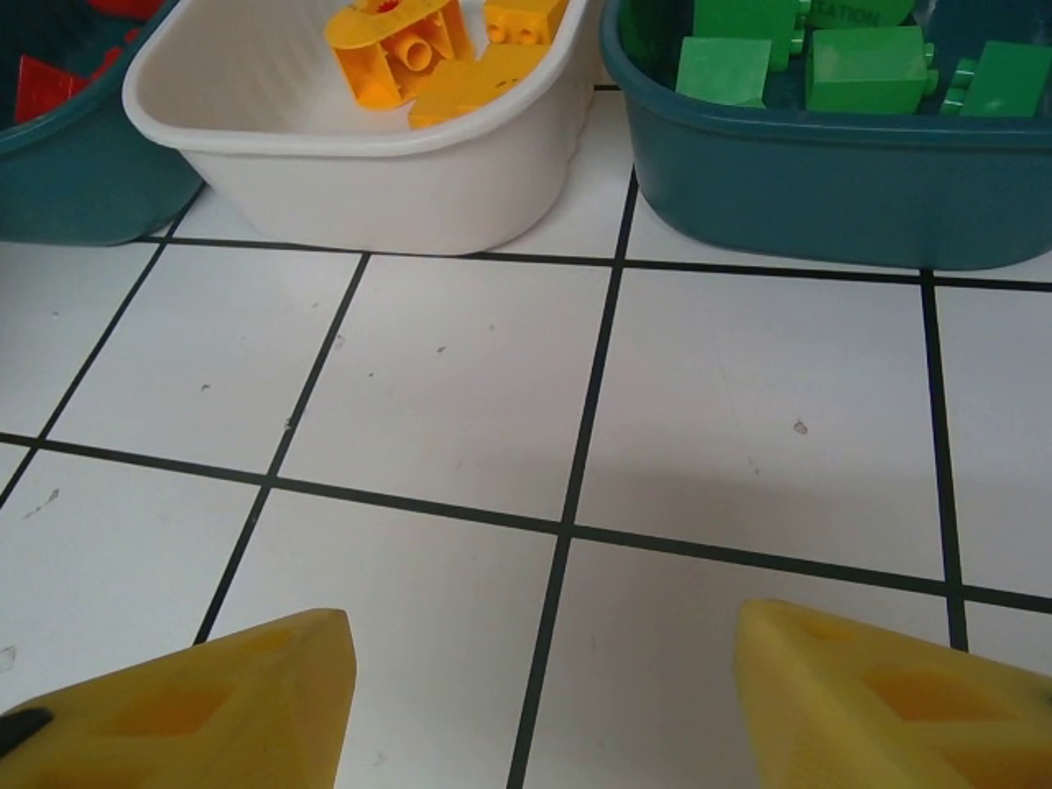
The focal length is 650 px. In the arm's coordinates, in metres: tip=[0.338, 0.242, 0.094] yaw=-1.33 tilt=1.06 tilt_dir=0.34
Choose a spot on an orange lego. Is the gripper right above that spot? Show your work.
Orange lego: pixel (388, 45)
Where the gripper would land: (596, 719)
Gap right in the image ≈ -0.068 m
Gap up in the image ≈ 0.260 m
Image right, in the arm's axes = (cos(yaw), sin(yaw)) = (cos(-1.33), sin(-1.33)) = (0.238, -0.971)
Image up, in the arm's axes = (-sin(yaw), cos(yaw)) = (0.971, 0.238)
Move = gap right × image right + gap up × image up = -0.068 × (0.238, -0.971) + 0.260 × (0.971, 0.238) = (0.236, 0.128) m
New position = tip + move = (0.338, 0.242) + (0.236, 0.128) = (0.574, 0.370) m
Distance to move = √(0.236² + 0.128²) = 0.268 m
Lined up (within 0.02 m)? 0.268 ≥ 0.02, so no
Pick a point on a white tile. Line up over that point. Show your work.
White tile: pixel (447, 398)
Where the gripper would land: (596, 719)
Gap right in the image ≈ -0.042 m
Gap up in the image ≈ 0.097 m
Image right, in the arm's axes = (cos(yaw), sin(yaw)) = (cos(-1.33), sin(-1.33)) = (0.238, -0.971)
Image up, in the arm's axes = (-sin(yaw), cos(yaw)) = (0.971, 0.238)
Move = gap right × image right + gap up × image up = -0.042 × (0.238, -0.971) + 0.097 × (0.971, 0.238) = (0.084, 0.064) m
New position = tip + move = (0.338, 0.242) + (0.084, 0.064) = (0.422, 0.306) m
Distance to move = √(0.084² + 0.064²) = 0.106 m
Lined up before the move (within 0.02 m)? 0.106 ≥ 0.02, so no
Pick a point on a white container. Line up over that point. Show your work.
White container: pixel (235, 83)
Where the gripper would land: (596, 719)
Gap right in the image ≈ -0.130 m
Gap up in the image ≈ 0.238 m
Image right, in the arm's axes = (cos(yaw), sin(yaw)) = (cos(-1.33), sin(-1.33)) = (0.238, -0.971)
Image up, in the arm's axes = (-sin(yaw), cos(yaw)) = (0.971, 0.238)
Move = gap right × image right + gap up × image up = -0.130 × (0.238, -0.971) + 0.238 × (0.971, 0.238) = (0.200, 0.183) m
New position = tip + move = (0.338, 0.242) + (0.200, 0.183) = (0.538, 0.425) m
Distance to move = √(0.200² + 0.183²) = 0.271 m
Lined up before the move (within 0.02 m)? 0.271 ≥ 0.02, so no
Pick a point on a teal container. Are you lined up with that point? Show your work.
Teal container: pixel (929, 189)
Where the gripper would land: (596, 719)
Gap right in the image ≈ 0.102 m
Gap up in the image ≈ 0.118 m
Image right, in the arm's axes = (cos(yaw), sin(yaw)) = (cos(-1.33), sin(-1.33)) = (0.238, -0.971)
Image up, in the arm's axes = (-sin(yaw), cos(yaw)) = (0.971, 0.238)
Move = gap right × image right + gap up × image up = 0.102 × (0.238, -0.971) + 0.118 × (0.971, 0.238) = (0.139, -0.071) m
New position = tip + move = (0.338, 0.242) + (0.139, -0.071) = (0.477, 0.171) m
Distance to move = √(0.139² + (-0.071)²) = 0.156 m
Lined up (within 0.02 m)? 0.156 ≥ 0.02, so no
